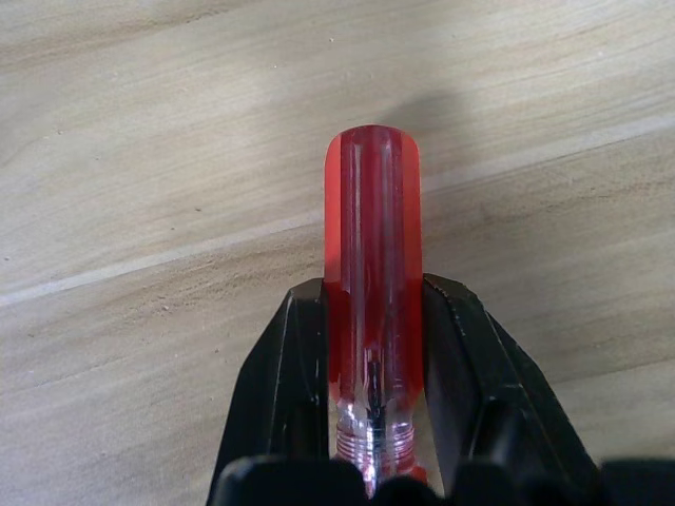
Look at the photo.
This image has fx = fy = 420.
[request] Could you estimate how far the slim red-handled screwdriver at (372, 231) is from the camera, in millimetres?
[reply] approx. 91 mm
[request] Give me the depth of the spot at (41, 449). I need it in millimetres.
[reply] approx. 113 mm
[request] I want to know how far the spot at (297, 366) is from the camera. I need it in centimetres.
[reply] approx. 7.2 cm
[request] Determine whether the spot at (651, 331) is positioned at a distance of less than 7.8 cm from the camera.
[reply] no
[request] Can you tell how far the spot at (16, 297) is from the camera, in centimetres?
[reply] approx. 11.9 cm
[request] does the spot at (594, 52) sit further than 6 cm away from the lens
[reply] yes
